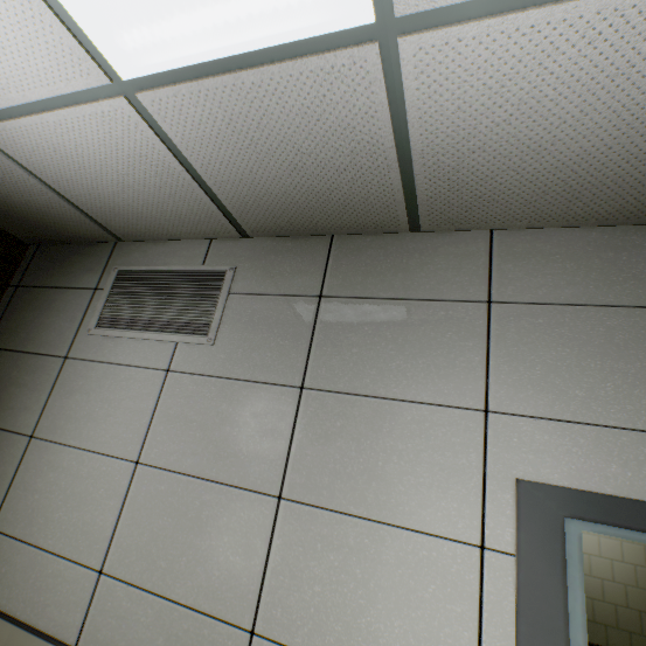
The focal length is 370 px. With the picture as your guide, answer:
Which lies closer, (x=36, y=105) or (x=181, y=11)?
(x=181, y=11)

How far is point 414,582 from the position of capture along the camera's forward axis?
54.2 inches

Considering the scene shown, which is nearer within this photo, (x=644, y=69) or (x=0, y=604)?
(x=644, y=69)

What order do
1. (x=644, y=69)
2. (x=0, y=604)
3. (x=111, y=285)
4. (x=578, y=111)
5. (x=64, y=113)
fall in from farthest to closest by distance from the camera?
(x=111, y=285), (x=0, y=604), (x=64, y=113), (x=578, y=111), (x=644, y=69)

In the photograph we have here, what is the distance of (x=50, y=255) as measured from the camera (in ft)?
9.31

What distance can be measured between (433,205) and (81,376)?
2.22 m

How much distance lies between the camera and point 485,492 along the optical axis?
1.42 m

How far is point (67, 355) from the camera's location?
2.37m

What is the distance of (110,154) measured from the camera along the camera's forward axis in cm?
177

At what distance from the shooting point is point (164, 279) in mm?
2341

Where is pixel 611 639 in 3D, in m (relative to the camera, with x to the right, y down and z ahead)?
(3.58, 3.93, 4.69)

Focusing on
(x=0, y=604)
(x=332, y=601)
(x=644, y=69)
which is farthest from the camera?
(x=0, y=604)

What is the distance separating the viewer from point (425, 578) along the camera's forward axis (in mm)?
1369

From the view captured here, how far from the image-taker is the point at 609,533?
1266mm

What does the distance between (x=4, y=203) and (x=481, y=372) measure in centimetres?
301

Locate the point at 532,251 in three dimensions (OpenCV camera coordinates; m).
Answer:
(0.96, -0.33, 1.71)

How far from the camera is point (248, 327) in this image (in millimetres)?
2030

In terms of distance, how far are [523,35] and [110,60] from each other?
4.38 ft

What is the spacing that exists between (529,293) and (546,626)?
1201 mm

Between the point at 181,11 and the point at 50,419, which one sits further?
the point at 50,419

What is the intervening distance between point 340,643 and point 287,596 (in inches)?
9.7

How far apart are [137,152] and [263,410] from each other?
4.42 feet

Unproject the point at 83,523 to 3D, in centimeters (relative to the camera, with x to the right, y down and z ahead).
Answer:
(-120, 101, 188)
